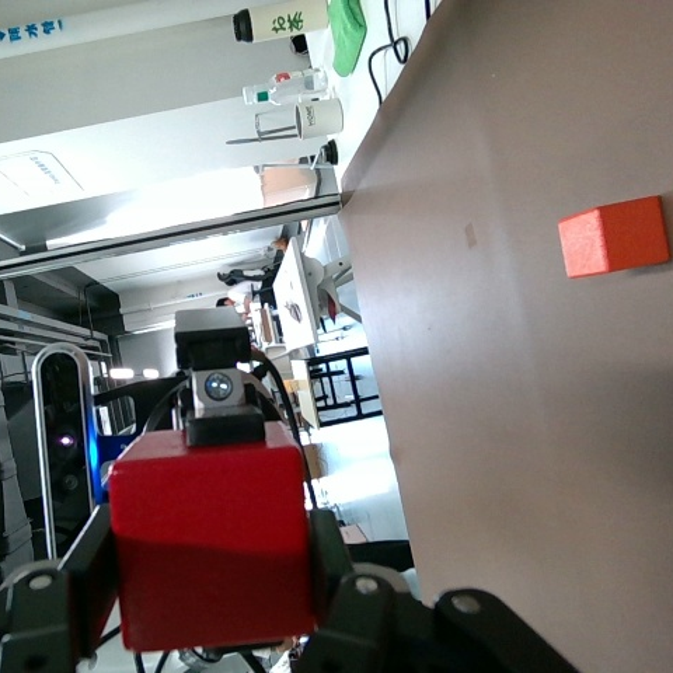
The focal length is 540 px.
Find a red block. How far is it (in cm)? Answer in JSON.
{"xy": [613, 237], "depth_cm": 40.0}
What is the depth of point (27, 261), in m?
1.352
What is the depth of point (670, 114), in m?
0.376
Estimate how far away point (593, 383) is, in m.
0.519
